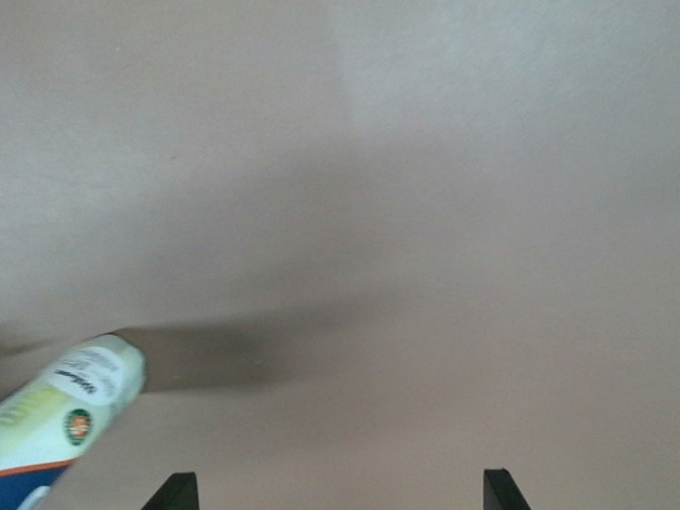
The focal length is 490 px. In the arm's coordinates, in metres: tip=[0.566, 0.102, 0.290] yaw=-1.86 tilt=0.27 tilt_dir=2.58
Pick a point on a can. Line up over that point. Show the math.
Can: pixel (46, 425)
Going straight down, the gripper lands at: (381, 251)
Gap right in the picture ≈ -0.240 m
Gap up in the picture ≈ -0.097 m
Picture right, in the arm's axes = (cos(yaw), sin(yaw)) = (cos(-1.86), sin(-1.86)) = (-0.285, -0.958)
Picture up, in the arm's axes = (-sin(yaw), cos(yaw)) = (0.958, -0.285)
Move = gap right × picture right + gap up × picture up = -0.240 × (-0.285, -0.958) + (-0.097) × (0.958, -0.285) = (-0.025, 0.258) m
Target = tip + move = (0.566, 0.102) + (-0.025, 0.258) = (0.541, 0.360) m
Length of the move = √((-0.025)² + 0.258²) = 0.259 m
Lined up before the move (within 0.02 m)? 0.259 ≥ 0.02, so no
